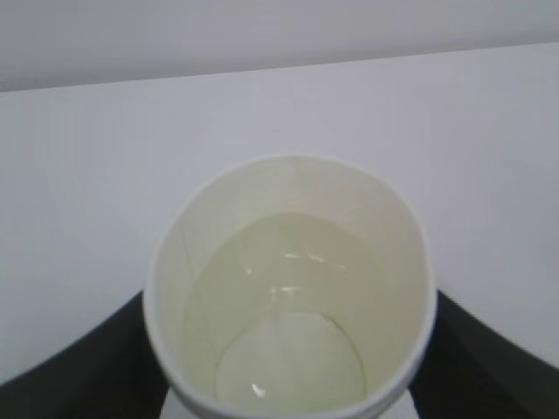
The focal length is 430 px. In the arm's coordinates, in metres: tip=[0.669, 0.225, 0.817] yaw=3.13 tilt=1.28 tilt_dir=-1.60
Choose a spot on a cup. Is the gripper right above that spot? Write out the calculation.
Cup: at (190, 242)
Where the gripper would land: (277, 415)
Error right in the image ≈ -0.027 m
Error up in the image ≈ 0.009 m
Image right, in the arm's axes = (cos(yaw), sin(yaw)) = (cos(3.13), sin(3.13)) = (-1.000, 0.012)
Image up, in the arm's axes = (-sin(yaw), cos(yaw)) = (-0.012, -1.000)
Move = error right × image right + error up × image up = -0.027 × (-1.000, 0.012) + 0.009 × (-0.012, -1.000) = (0.027, -0.009) m
New position = tip + move = (0.669, 0.225) + (0.027, -0.009) = (0.696, 0.216) m
Distance to move = √(0.027² + (-0.009)²) = 0.028 m
Lined up (within 0.02 m)? 0.028 ≥ 0.02, so no
